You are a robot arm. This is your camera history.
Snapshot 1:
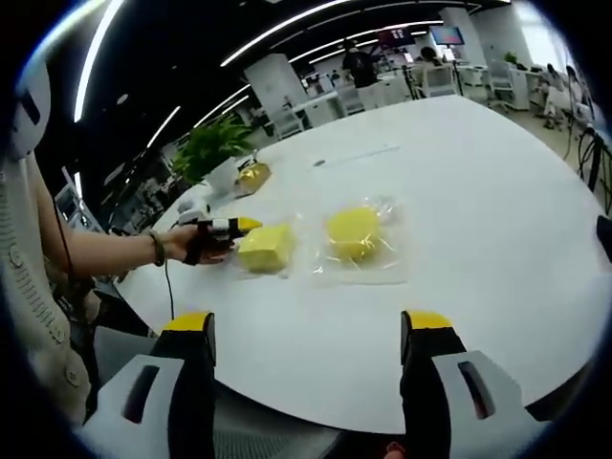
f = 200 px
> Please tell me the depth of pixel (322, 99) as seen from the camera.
2.680m
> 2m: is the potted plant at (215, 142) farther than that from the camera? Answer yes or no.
no
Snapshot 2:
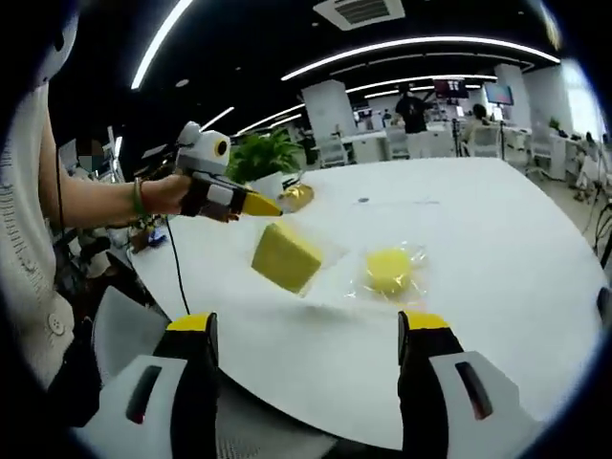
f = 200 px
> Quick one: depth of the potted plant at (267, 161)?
0.813m
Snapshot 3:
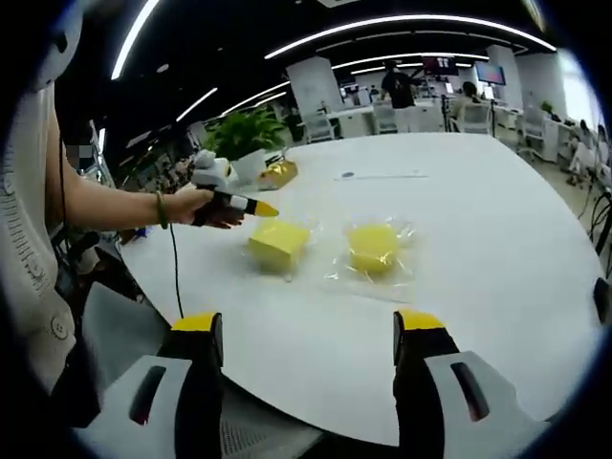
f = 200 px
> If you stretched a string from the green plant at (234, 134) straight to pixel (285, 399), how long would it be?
0.835m
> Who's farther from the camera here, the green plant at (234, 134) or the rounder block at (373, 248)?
the green plant
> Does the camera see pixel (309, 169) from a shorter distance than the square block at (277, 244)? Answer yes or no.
no
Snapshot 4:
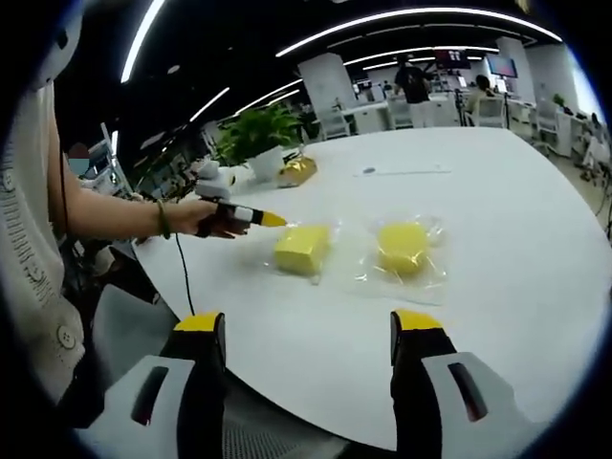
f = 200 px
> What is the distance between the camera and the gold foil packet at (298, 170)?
0.669m
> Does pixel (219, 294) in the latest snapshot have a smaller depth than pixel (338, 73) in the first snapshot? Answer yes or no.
yes
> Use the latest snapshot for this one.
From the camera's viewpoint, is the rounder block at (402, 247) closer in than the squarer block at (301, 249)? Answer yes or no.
yes
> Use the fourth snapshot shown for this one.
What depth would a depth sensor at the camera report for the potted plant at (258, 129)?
0.724m
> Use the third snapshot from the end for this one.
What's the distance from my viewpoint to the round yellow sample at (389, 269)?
0.282m
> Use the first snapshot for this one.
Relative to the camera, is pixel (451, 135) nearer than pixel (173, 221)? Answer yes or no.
yes
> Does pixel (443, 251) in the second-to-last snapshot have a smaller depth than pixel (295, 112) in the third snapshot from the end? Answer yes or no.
yes
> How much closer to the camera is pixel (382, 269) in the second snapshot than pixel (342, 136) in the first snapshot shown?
0.452m
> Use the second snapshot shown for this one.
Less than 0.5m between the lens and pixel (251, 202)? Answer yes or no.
yes
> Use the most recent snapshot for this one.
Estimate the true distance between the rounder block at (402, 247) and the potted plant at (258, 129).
0.708m
